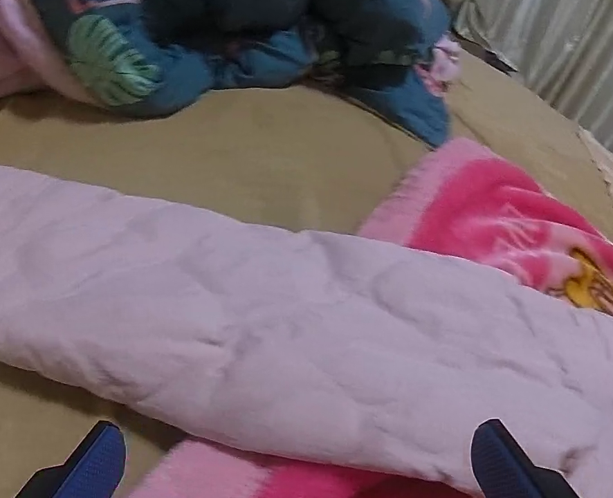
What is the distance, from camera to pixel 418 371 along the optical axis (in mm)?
202

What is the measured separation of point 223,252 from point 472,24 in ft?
8.27

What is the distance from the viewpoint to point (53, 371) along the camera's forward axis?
0.17 m

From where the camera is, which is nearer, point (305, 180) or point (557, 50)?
point (305, 180)

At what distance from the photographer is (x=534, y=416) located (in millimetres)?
203

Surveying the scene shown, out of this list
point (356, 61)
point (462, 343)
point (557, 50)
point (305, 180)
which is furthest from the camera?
point (557, 50)

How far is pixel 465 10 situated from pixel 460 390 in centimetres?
254.0

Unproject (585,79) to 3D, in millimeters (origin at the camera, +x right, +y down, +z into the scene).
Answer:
(1594, -1042, 1940)

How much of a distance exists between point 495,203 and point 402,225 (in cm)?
15.9

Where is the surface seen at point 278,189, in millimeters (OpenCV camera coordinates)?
(-25, -53, 376)

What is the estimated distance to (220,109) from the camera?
45.5 cm

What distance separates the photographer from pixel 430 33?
569 mm

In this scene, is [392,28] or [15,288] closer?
[15,288]

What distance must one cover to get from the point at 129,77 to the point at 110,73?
1.9 cm

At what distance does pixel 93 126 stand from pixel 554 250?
0.51m

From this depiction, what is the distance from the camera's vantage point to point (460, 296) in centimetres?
26.4

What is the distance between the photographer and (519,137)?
2.587 ft

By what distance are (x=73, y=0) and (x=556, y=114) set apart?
1430 millimetres

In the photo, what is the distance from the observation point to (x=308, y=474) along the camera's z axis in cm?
16.9

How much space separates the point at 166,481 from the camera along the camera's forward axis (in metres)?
0.15

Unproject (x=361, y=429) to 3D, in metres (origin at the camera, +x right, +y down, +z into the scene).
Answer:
(0.024, 0.076, 0.168)

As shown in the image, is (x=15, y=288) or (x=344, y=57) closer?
(x=15, y=288)

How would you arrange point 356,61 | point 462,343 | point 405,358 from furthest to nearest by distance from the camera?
point 356,61 → point 462,343 → point 405,358
